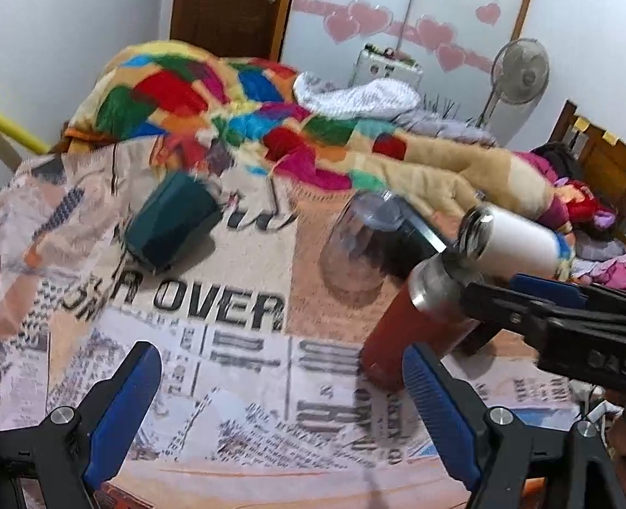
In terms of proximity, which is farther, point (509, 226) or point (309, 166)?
point (309, 166)

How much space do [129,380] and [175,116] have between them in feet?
2.09

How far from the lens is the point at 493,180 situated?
0.70m

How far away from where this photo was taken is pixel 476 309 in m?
0.16

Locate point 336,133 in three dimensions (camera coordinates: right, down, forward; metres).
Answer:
(0.061, -0.298, 0.800)

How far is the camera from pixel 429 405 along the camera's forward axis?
93mm

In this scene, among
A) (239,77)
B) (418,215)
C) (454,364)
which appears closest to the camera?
(454,364)

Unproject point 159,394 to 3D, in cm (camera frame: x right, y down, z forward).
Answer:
(-11.7, 10.9, 22.6)

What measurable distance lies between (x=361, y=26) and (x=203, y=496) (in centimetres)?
225.6

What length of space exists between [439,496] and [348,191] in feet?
1.72

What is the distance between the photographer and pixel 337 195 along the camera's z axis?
0.60 metres

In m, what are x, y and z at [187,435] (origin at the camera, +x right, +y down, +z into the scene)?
(-0.089, 0.134, 0.210)

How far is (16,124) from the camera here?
906mm

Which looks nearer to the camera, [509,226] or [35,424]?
[35,424]

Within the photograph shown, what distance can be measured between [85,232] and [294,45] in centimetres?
189.9

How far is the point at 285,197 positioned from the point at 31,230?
0.42 metres

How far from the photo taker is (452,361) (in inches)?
12.11

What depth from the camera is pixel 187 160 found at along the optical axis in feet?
1.70

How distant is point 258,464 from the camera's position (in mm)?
207

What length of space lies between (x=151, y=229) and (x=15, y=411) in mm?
223

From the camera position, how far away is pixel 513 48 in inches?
51.69

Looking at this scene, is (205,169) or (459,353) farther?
(205,169)

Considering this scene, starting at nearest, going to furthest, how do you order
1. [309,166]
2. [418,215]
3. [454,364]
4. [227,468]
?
[227,468] → [454,364] → [418,215] → [309,166]
